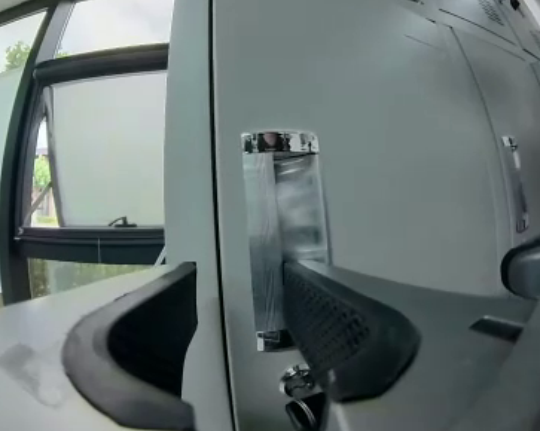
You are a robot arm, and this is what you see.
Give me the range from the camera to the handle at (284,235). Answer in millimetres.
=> 118 millimetres.
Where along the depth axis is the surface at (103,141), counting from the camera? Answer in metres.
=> 0.832 metres.
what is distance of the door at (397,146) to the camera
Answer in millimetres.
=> 135 millimetres.
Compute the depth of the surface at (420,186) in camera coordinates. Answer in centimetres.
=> 14.1 centimetres.
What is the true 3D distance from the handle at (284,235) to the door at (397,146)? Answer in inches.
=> 3.7 inches.
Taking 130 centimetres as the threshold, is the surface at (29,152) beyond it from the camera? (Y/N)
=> N.
